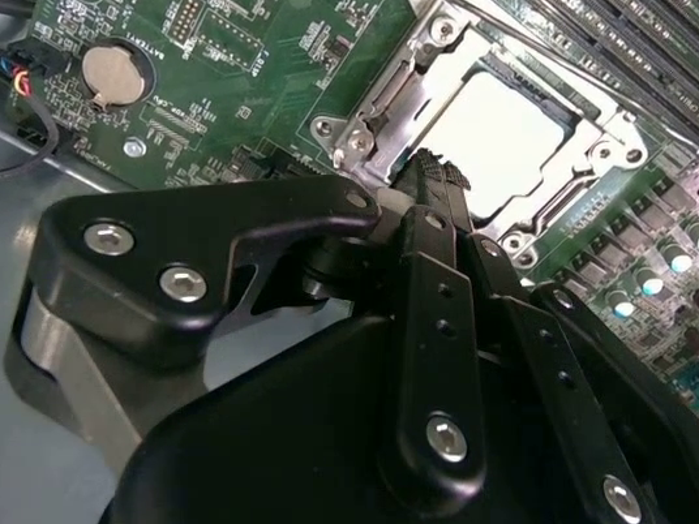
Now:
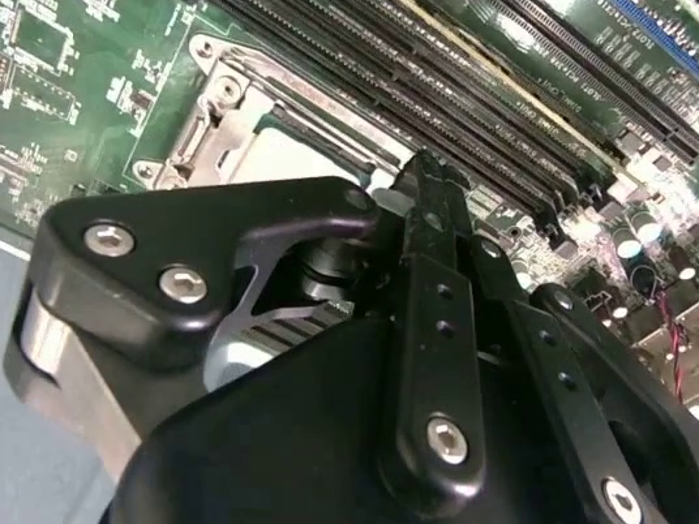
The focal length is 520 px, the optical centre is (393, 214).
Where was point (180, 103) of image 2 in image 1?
[379, 50]
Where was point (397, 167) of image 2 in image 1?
[597, 119]
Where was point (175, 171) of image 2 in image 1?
[364, 125]
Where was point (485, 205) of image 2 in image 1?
[677, 161]
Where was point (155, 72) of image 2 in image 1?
[359, 15]
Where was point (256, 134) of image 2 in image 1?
[464, 82]
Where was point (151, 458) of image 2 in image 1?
on the gripper
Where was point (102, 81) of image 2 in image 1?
[298, 26]
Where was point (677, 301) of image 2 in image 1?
out of view
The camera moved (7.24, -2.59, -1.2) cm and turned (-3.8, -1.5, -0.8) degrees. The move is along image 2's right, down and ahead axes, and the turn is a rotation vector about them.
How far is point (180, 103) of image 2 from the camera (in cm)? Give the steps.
Match in image 1: (379, 50)
Lens distortion: small
With the camera's turn undone = (379, 50) rotated by (3.8, 1.5, 0.8) degrees = (395, 11)
Shift in x = 395 − 180 = 215 px
Pixels from centre = 395 − 393 = 2 px
Depth = (focal length × move right − pixels from centre × move ahead) ÷ shift = (520 × 7.24 − 2 × (-1.2)) ÷ 215 = (3764.8 − (-2.4)) ÷ 215 = 3767.2 ÷ 215 = 17.5 cm
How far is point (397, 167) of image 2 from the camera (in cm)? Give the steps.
Match in image 1: (597, 119)
Lens distortion: small
With the camera's turn undone = (597, 119) rotated by (3.8, 1.5, 0.8) degrees = (618, 85)
Shift in x = 618 − 397 = 221 px
Pixels from centre = 618 − 393 = 225 px
Depth = (focal length × move right − pixels from centre × move ahead) ÷ shift = (520 × 7.24 − 225 × (-1.2)) ÷ 221 = (3764.8 − (-270)) ÷ 221 = 4034.8 ÷ 221 = 18.3 cm
